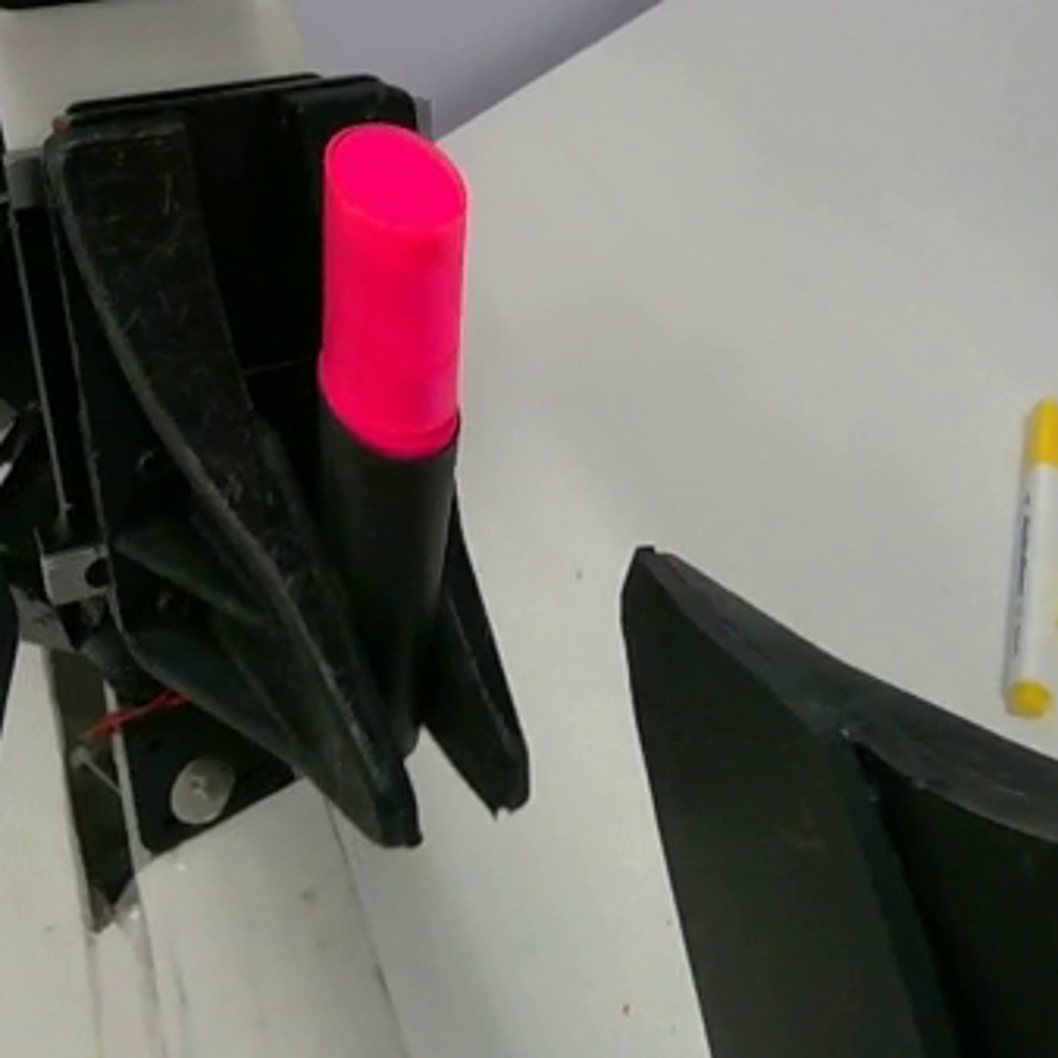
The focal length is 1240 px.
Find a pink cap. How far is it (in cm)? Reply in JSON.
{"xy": [392, 339], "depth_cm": 15.0}
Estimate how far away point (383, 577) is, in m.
0.179
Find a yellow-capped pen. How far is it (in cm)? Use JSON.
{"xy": [1047, 446], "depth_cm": 43.6}
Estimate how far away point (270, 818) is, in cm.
49.4
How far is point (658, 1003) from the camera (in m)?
0.386
